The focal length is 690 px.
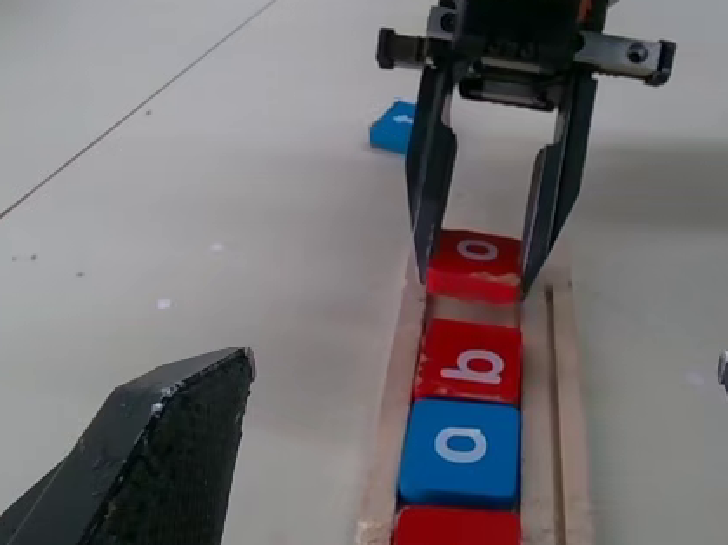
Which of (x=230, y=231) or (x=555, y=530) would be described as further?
(x=230, y=231)

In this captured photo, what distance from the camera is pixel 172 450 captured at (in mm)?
73

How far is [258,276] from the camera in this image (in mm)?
253

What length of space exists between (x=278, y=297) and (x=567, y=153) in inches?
4.28

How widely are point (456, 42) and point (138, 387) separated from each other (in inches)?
6.69

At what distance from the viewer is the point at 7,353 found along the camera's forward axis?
0.752 ft

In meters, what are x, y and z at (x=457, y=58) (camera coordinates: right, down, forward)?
(0.030, -0.068, 0.221)

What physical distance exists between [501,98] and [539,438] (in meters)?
0.116

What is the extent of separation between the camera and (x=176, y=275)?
257 mm

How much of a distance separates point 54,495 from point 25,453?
0.491 feet

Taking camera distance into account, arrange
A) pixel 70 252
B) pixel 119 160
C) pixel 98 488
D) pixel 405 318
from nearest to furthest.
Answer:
pixel 98 488 → pixel 405 318 → pixel 70 252 → pixel 119 160

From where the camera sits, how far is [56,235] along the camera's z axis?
282 millimetres

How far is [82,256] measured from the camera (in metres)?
0.271

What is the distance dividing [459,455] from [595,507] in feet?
0.125

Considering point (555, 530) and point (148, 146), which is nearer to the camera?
point (555, 530)

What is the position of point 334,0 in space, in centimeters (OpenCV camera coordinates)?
(-1.9, -18.9, 49.6)

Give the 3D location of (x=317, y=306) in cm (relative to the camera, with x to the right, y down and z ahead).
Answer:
(-1.5, 1.2, 23.8)

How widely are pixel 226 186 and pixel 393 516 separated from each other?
0.179m

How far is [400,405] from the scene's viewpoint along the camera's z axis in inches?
7.80

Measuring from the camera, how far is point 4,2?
0.515 meters

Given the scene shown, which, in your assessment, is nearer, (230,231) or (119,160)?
(230,231)

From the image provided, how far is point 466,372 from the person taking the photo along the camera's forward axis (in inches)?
7.91

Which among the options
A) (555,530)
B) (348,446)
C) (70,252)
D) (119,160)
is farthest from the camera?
(119,160)
